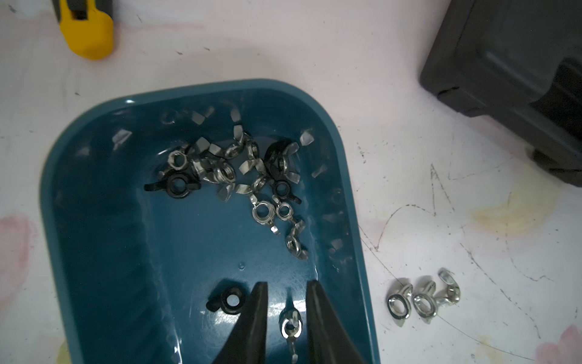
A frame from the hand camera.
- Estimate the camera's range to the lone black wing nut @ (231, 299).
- 175 mm
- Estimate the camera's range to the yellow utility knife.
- 146 mm
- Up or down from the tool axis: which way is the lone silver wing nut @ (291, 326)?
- down
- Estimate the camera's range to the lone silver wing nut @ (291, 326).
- 187 mm
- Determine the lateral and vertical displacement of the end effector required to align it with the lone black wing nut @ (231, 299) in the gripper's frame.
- 48 mm left, then 78 mm down
